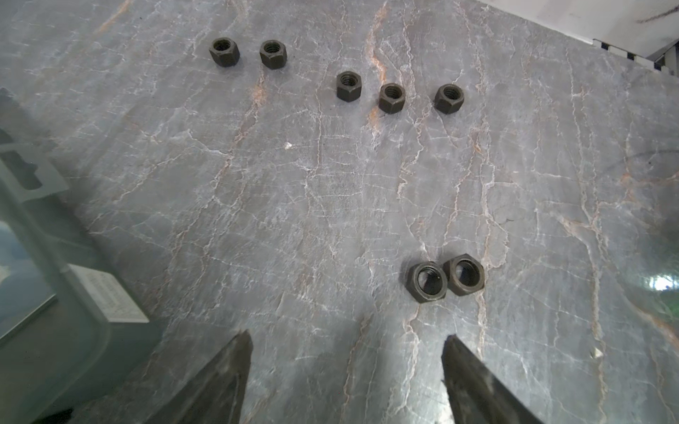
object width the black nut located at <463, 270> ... 2.3 cm
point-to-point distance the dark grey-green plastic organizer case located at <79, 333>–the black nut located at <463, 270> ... 18.3 cm
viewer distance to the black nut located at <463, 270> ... 15.2 cm
